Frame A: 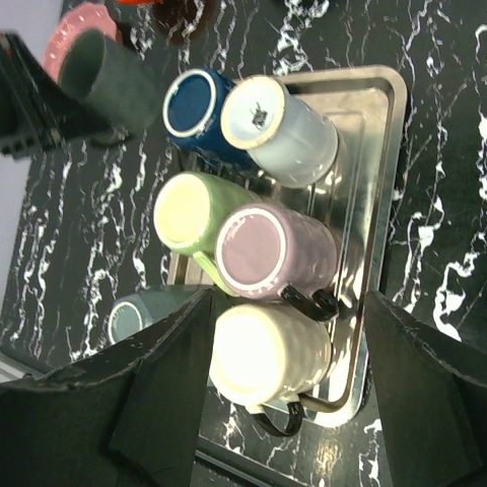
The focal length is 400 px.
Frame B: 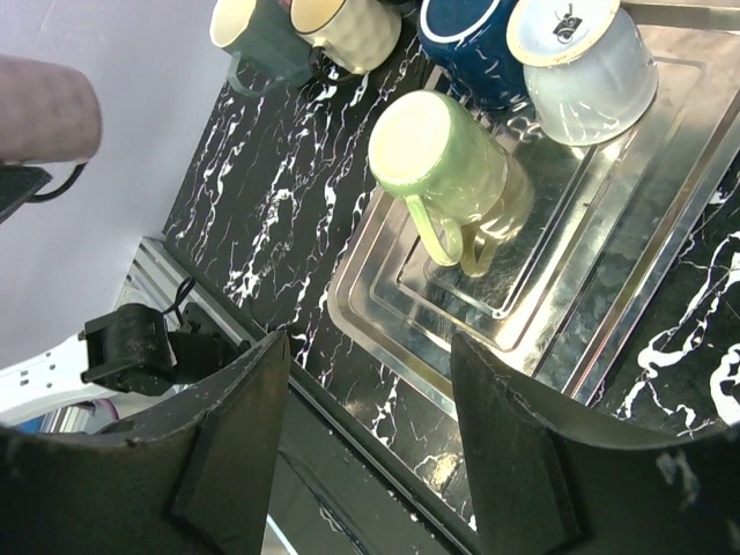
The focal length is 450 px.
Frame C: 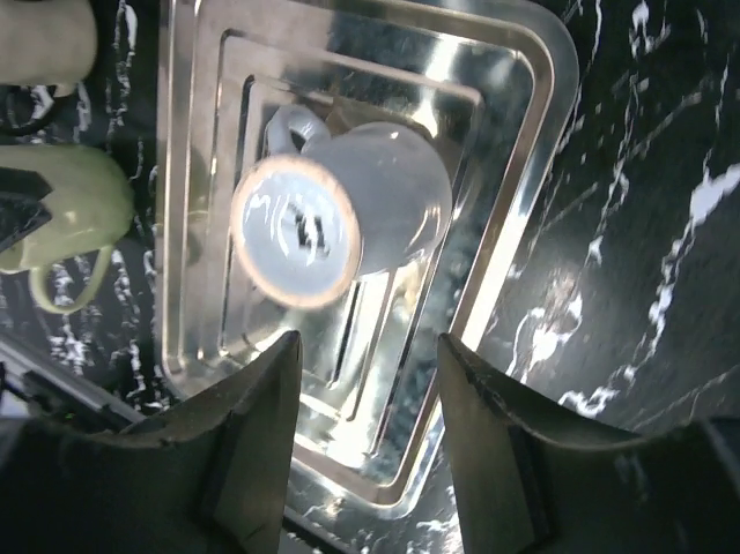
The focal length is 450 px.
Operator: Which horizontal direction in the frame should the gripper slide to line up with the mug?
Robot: left
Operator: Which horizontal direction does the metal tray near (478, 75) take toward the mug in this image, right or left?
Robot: left
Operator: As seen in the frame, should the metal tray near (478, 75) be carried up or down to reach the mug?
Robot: down
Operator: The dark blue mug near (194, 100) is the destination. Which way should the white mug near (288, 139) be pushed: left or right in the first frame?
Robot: left
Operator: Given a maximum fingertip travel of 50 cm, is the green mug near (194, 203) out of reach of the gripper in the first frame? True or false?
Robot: false
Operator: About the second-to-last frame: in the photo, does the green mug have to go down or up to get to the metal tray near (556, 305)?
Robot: down
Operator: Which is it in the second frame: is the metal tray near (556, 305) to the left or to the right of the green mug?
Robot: right
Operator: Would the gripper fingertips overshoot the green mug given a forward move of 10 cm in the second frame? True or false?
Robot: false
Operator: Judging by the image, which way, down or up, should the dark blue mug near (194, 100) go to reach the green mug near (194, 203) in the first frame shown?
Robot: down
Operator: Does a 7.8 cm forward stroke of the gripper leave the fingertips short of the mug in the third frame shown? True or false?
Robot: false
